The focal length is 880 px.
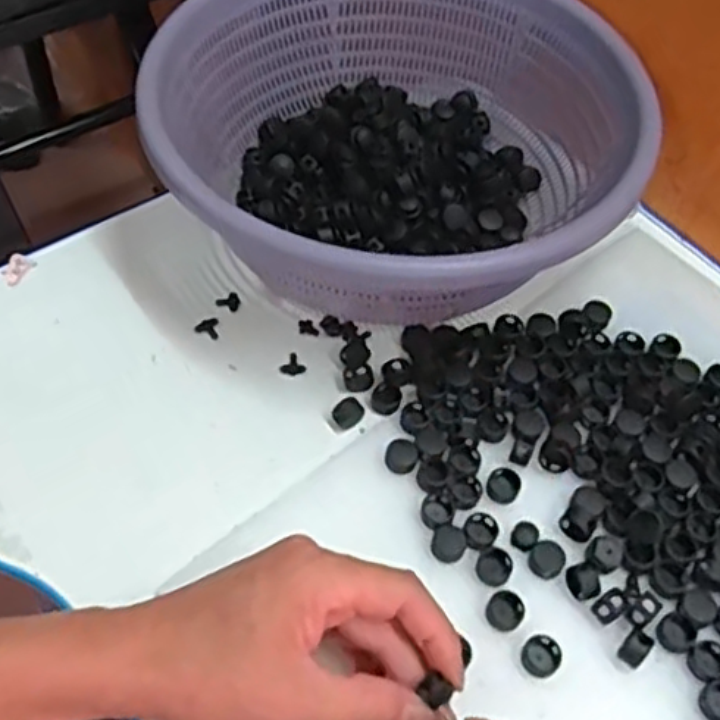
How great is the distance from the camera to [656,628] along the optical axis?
0.422m

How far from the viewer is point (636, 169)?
0.460 metres

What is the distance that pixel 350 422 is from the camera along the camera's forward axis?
490mm

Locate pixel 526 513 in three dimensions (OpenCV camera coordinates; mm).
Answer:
(84, 78, 452)

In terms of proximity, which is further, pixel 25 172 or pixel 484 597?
pixel 25 172

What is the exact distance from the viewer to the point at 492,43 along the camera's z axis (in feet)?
1.981

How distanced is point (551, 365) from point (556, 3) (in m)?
0.235

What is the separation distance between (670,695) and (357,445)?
0.625 ft

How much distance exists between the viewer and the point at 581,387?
1.624ft

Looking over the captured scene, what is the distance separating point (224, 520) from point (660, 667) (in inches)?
8.64

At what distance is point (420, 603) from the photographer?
365 mm

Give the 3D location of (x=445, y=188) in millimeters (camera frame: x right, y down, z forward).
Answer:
(56, -112, 569)

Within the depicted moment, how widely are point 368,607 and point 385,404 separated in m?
0.156

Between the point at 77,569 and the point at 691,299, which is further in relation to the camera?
the point at 691,299

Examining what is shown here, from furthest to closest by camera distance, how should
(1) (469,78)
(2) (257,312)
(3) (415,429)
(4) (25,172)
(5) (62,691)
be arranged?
(4) (25,172) → (1) (469,78) → (2) (257,312) → (3) (415,429) → (5) (62,691)

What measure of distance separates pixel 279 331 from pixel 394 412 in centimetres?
9.0

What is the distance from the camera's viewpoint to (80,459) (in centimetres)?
47.2

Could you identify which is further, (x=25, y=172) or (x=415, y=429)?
(x=25, y=172)

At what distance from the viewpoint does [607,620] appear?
42.6cm

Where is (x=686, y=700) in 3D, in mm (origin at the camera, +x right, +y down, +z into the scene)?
(147, 153, 408)

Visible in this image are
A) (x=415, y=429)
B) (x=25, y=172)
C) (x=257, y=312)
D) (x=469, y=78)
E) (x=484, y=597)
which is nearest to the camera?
(x=484, y=597)

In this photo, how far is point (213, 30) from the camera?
21.77 inches

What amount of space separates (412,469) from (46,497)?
0.629 ft
